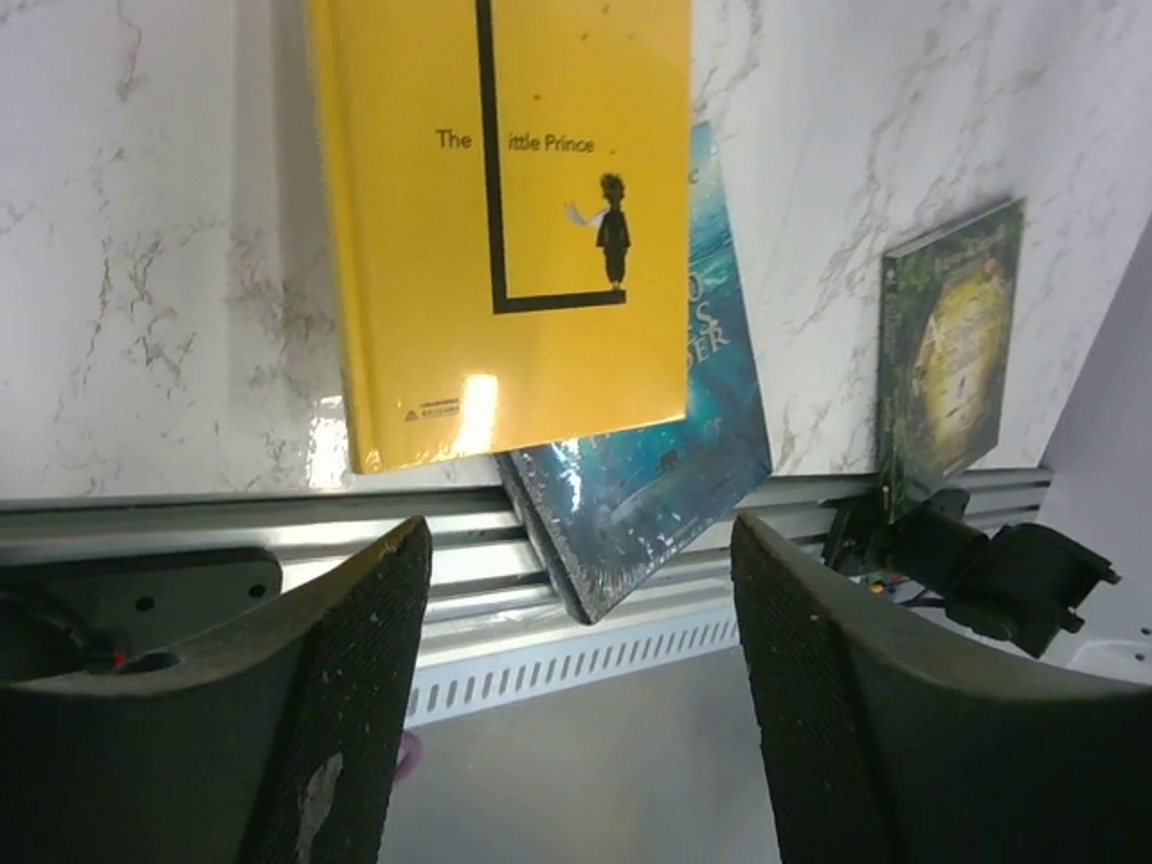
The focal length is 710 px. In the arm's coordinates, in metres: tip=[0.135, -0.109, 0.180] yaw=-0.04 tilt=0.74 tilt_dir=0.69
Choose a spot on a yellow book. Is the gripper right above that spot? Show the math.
Yellow book: at (506, 135)
Going straight down, the gripper lands at: (373, 363)
Offset right in the picture ≈ 0.060 m
Offset up in the picture ≈ 0.073 m
Picture right, in the arm's axes = (cos(yaw), sin(yaw)) = (cos(-0.04), sin(-0.04)) = (0.999, -0.040)
Picture up, in the arm's axes = (-sin(yaw), cos(yaw)) = (0.040, 0.999)
Move = offset right × picture right + offset up × picture up = 0.060 × (0.999, -0.040) + 0.073 × (0.040, 0.999) = (0.063, 0.071) m
Target = tip + move = (0.135, -0.109) + (0.063, 0.071) = (0.198, -0.038) m
Distance to move = √(0.063² + 0.071²) = 0.095 m
Lined up (within 0.02 m)? 0.095 ≥ 0.02, so no
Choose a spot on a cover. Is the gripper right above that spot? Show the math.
Cover: at (949, 283)
Going straight down, the gripper lands at: (373, 363)
Offset right in the picture ≈ 0.413 m
Offset up in the picture ≈ -0.024 m, after correcting for the viewing angle (in raw pixels, the point is above the landing spot)
Picture right, in the arm's axes = (cos(yaw), sin(yaw)) = (cos(-0.04), sin(-0.04)) = (0.999, -0.040)
Picture up, in the arm's axes = (-sin(yaw), cos(yaw)) = (0.040, 0.999)
Move = offset right × picture right + offset up × picture up = 0.413 × (0.999, -0.040) + (-0.024) × (0.040, 0.999) = (0.412, -0.040) m
Target = tip + move = (0.135, -0.109) + (0.412, -0.040) = (0.547, -0.149) m
Distance to move = √(0.412² + (-0.040)²) = 0.414 m
Lined up (within 0.02 m)? 0.414 ≥ 0.02, so no
